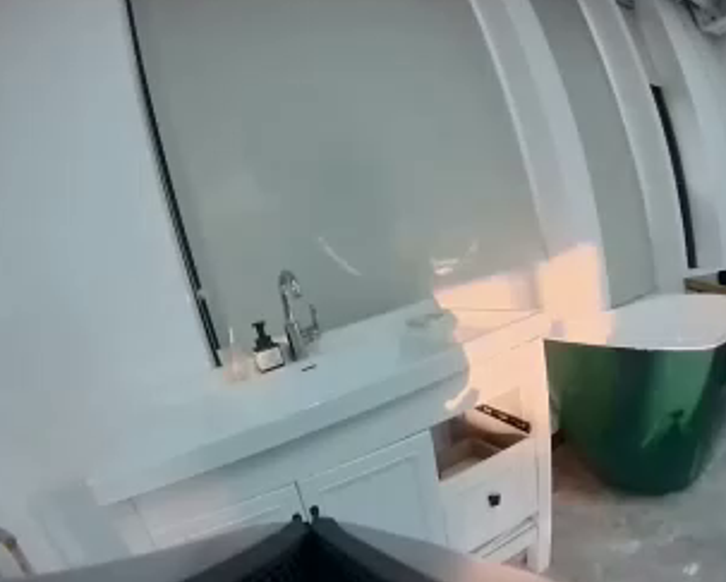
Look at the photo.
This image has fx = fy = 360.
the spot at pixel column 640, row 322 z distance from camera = 114.0 cm
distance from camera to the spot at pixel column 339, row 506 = 62.6 cm
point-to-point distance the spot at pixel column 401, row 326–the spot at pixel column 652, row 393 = 77.5 cm
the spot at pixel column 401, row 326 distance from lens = 120.8 cm
